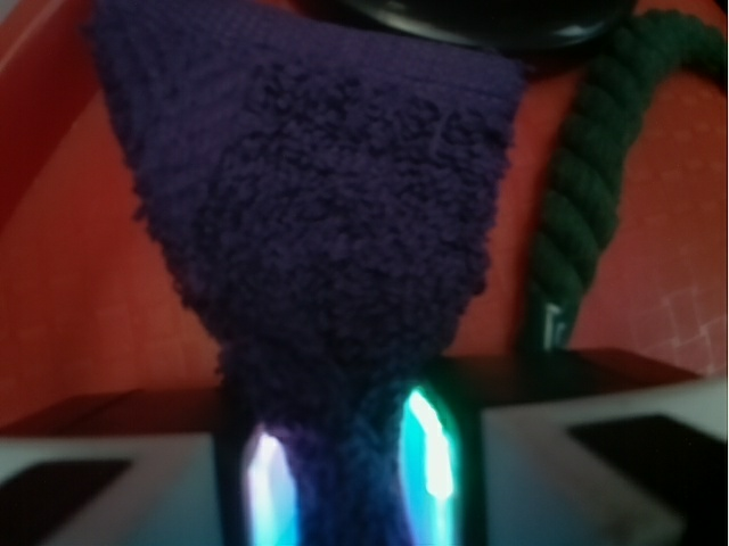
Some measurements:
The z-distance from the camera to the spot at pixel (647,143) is 8cm.
